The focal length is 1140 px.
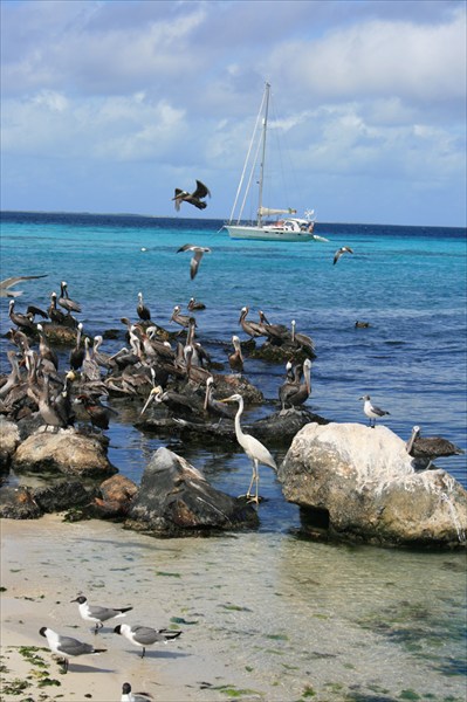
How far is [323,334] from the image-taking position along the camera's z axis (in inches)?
1523

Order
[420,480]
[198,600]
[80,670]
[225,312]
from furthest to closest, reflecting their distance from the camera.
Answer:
1. [225,312]
2. [420,480]
3. [198,600]
4. [80,670]

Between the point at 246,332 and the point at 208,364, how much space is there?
20.3 ft

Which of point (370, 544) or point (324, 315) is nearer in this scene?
point (370, 544)

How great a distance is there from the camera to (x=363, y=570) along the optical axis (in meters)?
13.4

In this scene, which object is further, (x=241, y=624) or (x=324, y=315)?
(x=324, y=315)

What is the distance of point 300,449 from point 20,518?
148 inches

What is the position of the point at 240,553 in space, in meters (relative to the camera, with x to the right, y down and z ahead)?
(0.08, 2.42, 13.60)

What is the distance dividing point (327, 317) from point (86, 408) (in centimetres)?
2487

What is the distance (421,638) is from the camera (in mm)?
11500

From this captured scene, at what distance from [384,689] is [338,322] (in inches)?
1298

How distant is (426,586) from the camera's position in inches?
509

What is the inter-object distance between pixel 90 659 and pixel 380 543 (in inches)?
203

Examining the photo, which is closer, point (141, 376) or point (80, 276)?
point (141, 376)

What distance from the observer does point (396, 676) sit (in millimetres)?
10531

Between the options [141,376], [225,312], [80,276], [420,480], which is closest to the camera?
[420,480]

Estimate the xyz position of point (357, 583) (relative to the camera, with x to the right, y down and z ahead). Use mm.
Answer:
(1401, 2623, 12875)

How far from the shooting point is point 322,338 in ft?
122

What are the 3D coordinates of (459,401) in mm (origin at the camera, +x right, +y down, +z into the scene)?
(5017, 1131, 25328)

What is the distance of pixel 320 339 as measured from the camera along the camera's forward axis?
36906mm

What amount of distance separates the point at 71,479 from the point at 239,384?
782 centimetres

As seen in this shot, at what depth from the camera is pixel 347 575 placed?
13125mm

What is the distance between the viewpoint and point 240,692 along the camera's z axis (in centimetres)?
989
